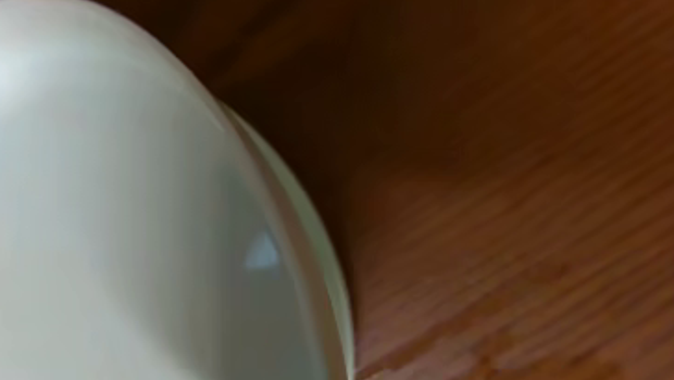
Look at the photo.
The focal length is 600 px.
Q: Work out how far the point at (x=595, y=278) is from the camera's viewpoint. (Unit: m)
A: 0.186m
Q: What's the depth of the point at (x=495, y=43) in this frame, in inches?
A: 7.5in
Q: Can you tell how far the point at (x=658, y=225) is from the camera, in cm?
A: 18.6cm
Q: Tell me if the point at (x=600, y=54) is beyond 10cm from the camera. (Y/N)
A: Y
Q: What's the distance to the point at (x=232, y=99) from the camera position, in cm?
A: 19.8cm
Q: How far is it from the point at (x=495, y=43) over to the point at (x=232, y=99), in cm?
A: 8.5cm
